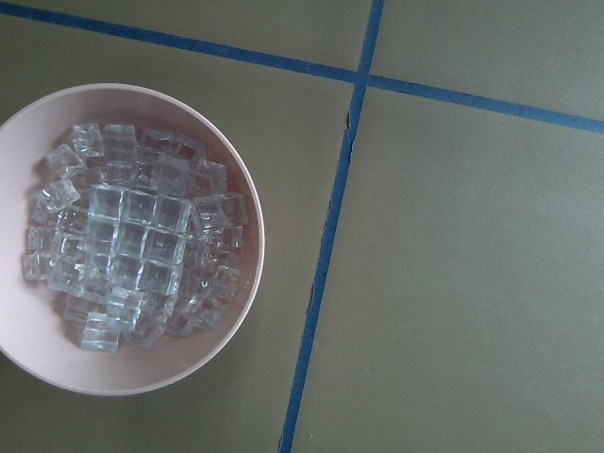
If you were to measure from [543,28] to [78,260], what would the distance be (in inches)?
16.59

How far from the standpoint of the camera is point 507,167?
0.371m

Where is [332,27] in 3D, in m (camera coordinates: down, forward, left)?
(-0.168, 0.371, -0.025)

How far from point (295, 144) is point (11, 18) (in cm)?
26.8

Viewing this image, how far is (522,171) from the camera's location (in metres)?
0.371

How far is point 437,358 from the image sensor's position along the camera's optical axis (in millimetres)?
375

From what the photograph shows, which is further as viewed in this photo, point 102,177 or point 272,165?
point 272,165

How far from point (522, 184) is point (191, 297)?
0.289 m

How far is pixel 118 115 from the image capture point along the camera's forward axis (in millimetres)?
316

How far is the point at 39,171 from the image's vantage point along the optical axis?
0.328 meters

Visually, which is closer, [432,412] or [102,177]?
[102,177]

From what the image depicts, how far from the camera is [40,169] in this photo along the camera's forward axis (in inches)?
12.89

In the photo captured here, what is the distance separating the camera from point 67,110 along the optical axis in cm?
29.8

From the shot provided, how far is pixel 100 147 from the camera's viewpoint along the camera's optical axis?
32.5 cm

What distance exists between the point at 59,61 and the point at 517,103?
0.393m

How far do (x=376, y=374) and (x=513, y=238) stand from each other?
0.166 m

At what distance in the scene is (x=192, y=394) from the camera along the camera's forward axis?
378 mm

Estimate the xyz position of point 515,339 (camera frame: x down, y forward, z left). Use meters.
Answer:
(0.098, 0.375, -0.183)

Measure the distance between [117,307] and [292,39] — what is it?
0.849 ft

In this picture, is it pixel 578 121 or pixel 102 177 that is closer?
pixel 102 177

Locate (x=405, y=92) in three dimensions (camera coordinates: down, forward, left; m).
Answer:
(-0.113, 0.371, -0.087)
